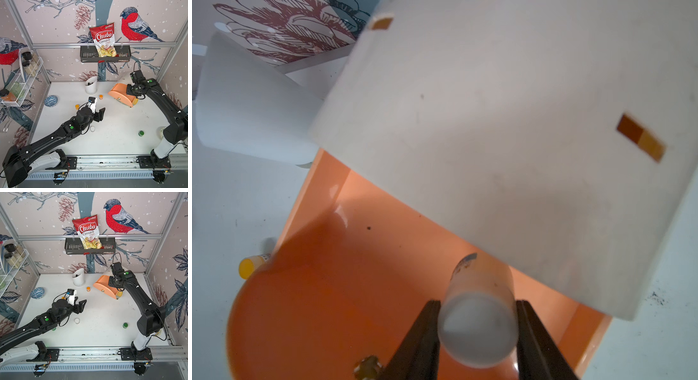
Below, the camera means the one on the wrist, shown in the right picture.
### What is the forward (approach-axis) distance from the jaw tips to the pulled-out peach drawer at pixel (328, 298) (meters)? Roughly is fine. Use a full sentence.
Along where the gripper points, the separation between its tips and the pulled-out peach drawer at pixel (328, 298) is 0.04 m.

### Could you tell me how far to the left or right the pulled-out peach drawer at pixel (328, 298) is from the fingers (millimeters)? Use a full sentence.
Relative to the jaws, the side-to-side position of the pulled-out peach drawer at pixel (328, 298) is 103 mm to the left.

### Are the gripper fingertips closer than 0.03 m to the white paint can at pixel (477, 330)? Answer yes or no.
Yes

